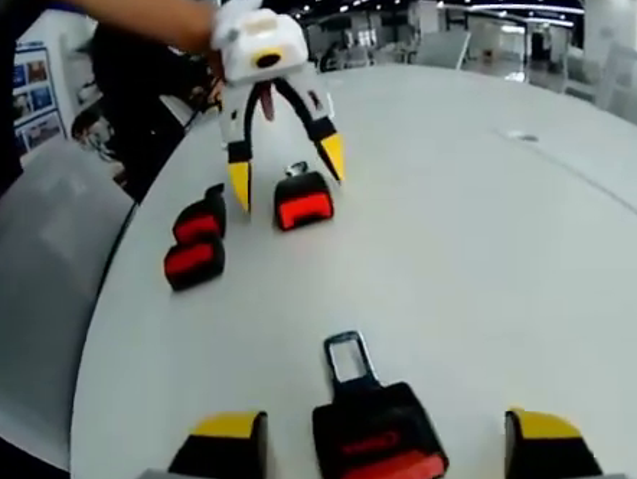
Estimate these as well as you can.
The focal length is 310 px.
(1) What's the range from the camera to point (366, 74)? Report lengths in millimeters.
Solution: 1180 mm
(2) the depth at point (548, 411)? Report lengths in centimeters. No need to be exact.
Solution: 10 cm
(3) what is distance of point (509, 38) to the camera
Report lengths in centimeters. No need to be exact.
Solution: 405 cm
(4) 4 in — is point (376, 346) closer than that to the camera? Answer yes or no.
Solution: no
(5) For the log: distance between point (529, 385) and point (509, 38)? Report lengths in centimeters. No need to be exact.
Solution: 656 cm
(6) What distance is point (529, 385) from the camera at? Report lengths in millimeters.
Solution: 115 mm
